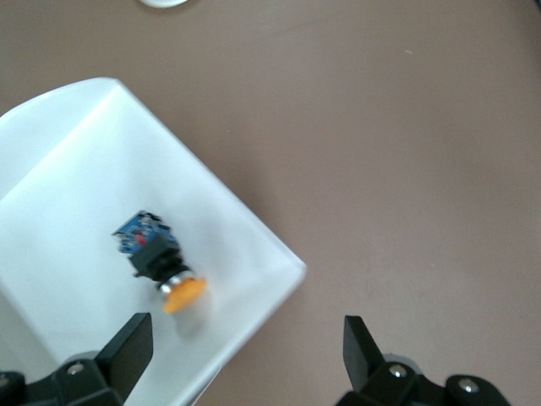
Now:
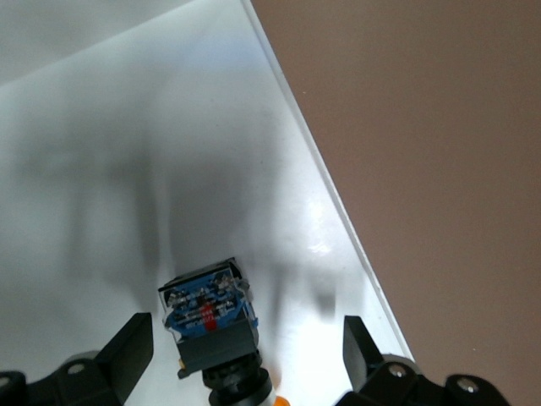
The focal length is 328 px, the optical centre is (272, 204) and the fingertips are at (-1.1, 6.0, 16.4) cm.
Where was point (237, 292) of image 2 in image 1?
[152, 222]
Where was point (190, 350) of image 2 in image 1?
[136, 259]
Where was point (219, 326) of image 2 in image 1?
[147, 242]
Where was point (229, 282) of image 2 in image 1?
[147, 219]
